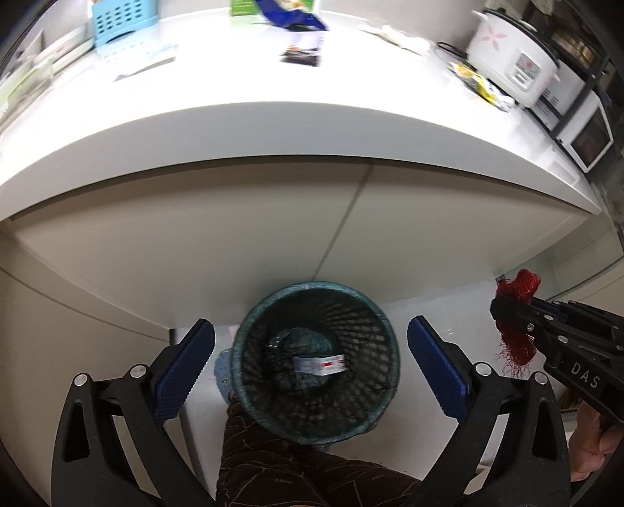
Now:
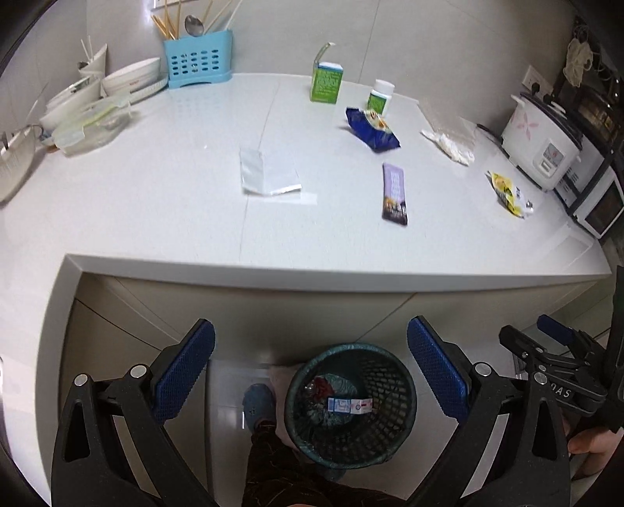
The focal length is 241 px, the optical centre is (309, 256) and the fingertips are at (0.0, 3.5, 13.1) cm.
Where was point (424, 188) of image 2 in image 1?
[356, 59]
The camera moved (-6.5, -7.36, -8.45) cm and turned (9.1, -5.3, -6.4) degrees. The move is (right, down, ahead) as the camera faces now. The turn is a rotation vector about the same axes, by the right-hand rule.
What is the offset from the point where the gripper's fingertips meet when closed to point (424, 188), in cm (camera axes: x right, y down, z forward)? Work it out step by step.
In image 1: (356, 59)
Lens distortion: too large to triangulate
Depth ≈ 26.7 cm
Right of the camera ≈ 14.3 cm
Down from the camera ≈ -8.4 cm
From the fingertips = (right, down, depth) − fingertips = (14.3, -8.4, 26.7) − (0.0, 3.5, 13.1) = (14.3, -11.9, 13.6) cm
Between the fingers? no
